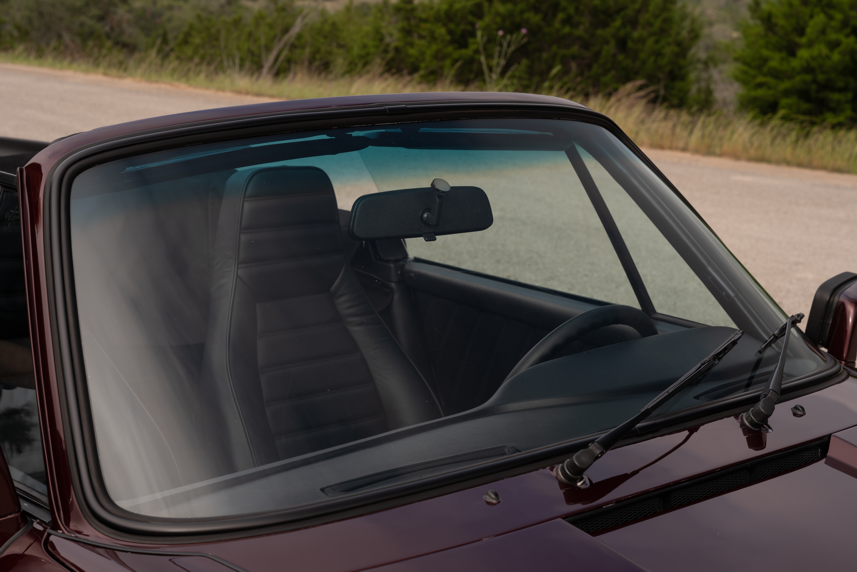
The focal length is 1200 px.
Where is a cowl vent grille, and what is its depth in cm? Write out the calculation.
Pixel: (697, 487)
Edge pixels: (571, 523), (828, 443)
Apparent size = sqrt((828 - 571)^2 + (523 - 443)^2) = 269 px
Physical size ≈ 34.9 cm
Distance from the camera = focal length * physical size / apparent size = 1200 * 34.9 / 269 = 155.7 cm
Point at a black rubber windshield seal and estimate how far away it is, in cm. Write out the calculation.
Pixel: (319, 510)
Edge pixels: (55, 330), (841, 372)
Apparent size = sqrt((841 - 55)^2 + (372 - 330)^2) = 787 px
Physical size ≈ 102.3 cm
Distance from the camera = focal length * physical size / apparent size = 1200 * 102.3 / 787 = 156.0 cm
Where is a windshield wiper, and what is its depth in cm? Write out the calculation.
Pixel: (623, 430)
Edge pixels: (558, 479), (743, 332)
Apparent size = sqrt((743 - 558)^2 + (479 - 332)^2) = 236 px
Physical size ≈ 30.3 cm
Distance from the camera = focal length * physical size / apparent size = 1200 * 30.3 / 236 = 154.1 cm
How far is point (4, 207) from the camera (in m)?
2.11
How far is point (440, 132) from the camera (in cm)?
194.4
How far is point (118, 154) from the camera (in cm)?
167.4
